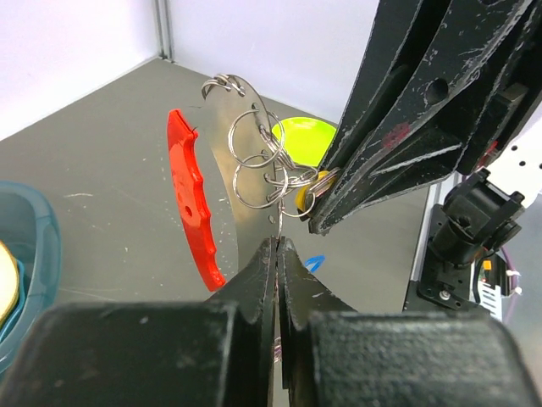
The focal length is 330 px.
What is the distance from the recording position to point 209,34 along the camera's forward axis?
0.80 meters

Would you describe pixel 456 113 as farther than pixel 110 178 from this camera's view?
No

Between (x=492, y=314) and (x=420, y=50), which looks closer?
(x=420, y=50)

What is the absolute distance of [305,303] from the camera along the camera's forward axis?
0.260 ft

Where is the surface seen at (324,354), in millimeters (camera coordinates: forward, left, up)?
(31, -5, -14)

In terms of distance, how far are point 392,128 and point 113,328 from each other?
125 millimetres

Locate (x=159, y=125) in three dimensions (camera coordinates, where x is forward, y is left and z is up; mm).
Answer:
(648, 227, 153)

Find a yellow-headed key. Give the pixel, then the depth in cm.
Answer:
(302, 192), 15.0 cm

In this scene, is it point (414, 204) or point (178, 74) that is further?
point (178, 74)

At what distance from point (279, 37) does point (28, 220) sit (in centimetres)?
59.3

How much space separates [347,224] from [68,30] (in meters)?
0.64

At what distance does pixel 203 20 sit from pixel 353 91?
77.6 cm

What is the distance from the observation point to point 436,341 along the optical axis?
0.03 meters

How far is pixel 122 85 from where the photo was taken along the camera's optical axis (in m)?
0.73

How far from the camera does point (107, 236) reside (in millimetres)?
467

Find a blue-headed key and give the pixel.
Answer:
(315, 264)

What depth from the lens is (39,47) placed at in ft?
1.93

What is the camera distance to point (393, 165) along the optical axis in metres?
0.15

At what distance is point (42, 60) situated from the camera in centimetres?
60.3
